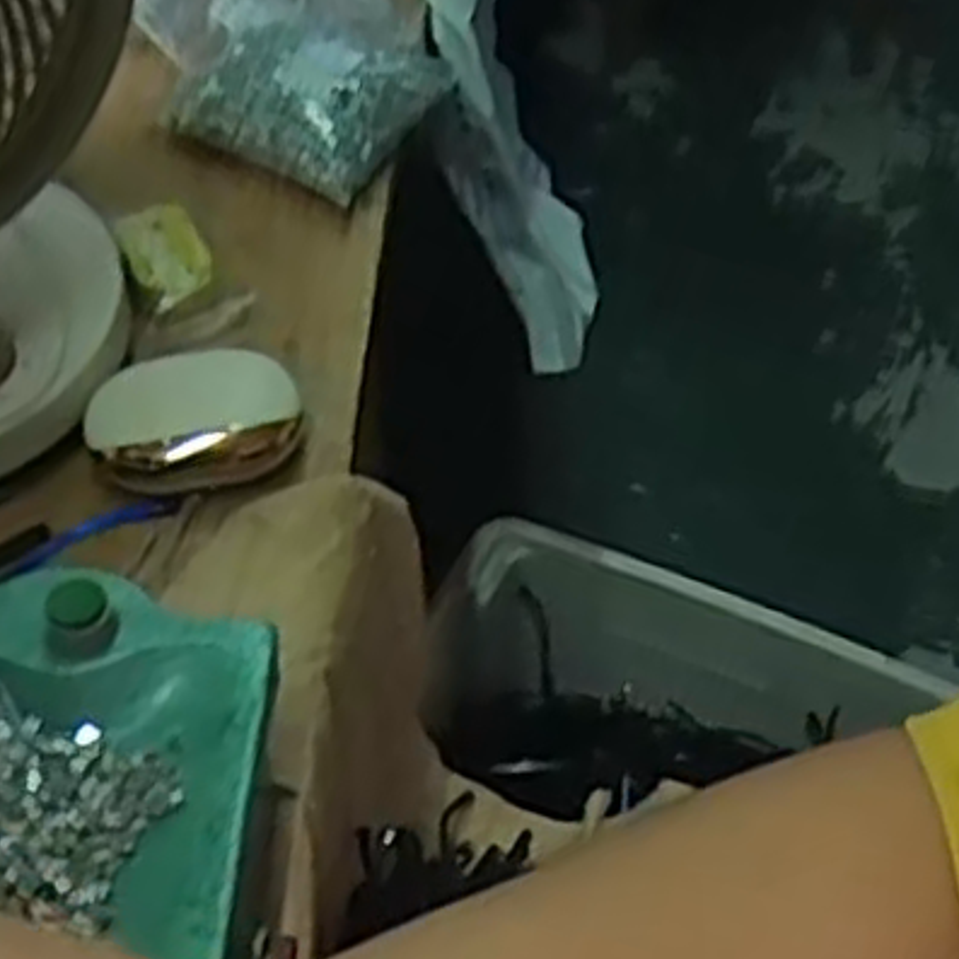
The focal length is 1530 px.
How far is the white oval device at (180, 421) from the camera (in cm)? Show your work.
Opposite edges: (83, 437), (303, 407)
True size ≈ 9.3 cm
Apparent size = √((303 − 83)² + (437 − 407)²) = 222 px
Distance from the camera = focal length × true size ÷ apparent size = 1530 × 9.3 ÷ 222 = 64.1 cm
